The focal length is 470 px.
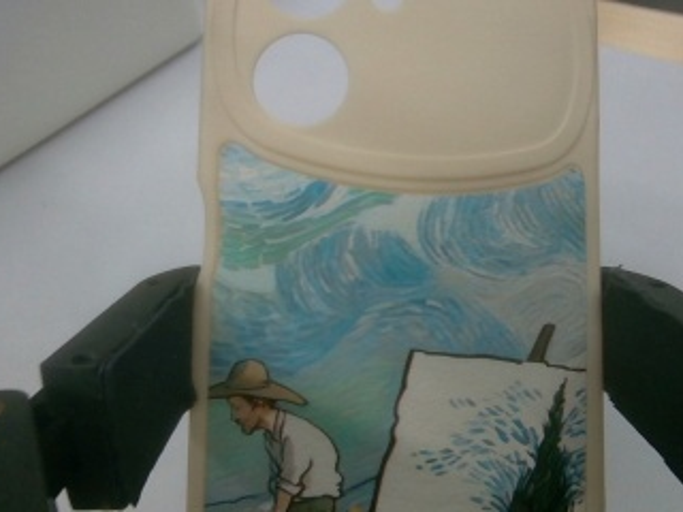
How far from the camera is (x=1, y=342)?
217 millimetres

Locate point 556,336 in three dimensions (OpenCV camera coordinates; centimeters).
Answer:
(3.5, 1.3, 7.5)

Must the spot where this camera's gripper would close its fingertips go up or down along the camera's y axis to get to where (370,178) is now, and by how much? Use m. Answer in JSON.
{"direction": "up", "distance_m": 0.019}

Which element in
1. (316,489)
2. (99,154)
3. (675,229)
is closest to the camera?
(316,489)

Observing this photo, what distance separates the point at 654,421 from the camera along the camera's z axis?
0.241 feet

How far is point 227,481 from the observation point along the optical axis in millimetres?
75

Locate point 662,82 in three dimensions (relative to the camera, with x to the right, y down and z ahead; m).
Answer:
(0.190, -0.103, 0.266)

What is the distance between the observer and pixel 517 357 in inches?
2.91

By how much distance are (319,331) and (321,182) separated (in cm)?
2.4

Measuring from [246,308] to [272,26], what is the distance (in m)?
0.047

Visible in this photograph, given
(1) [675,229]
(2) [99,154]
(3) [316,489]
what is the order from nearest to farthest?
(3) [316,489] < (1) [675,229] < (2) [99,154]

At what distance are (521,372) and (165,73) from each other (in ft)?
1.096

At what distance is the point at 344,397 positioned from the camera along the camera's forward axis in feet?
0.238

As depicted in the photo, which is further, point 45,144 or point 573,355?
point 45,144

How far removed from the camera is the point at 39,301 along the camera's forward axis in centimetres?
22.7

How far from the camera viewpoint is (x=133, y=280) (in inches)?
8.97

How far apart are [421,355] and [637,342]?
0.036 metres

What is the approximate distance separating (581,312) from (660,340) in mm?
12

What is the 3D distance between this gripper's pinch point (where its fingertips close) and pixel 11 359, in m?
0.191

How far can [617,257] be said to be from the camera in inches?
7.95

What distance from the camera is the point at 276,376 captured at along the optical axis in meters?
0.073

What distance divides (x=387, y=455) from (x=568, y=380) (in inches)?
1.27

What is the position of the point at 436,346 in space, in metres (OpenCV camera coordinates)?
(0.015, 0.014, 0.073)

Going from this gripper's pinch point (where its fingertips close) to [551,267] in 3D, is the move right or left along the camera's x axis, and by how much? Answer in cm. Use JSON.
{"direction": "right", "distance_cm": 2.2}

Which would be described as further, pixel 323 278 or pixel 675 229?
pixel 675 229

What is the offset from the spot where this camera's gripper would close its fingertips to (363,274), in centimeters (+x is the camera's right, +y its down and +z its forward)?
(-0.9, -0.4, -3.9)

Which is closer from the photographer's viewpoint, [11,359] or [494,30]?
[494,30]
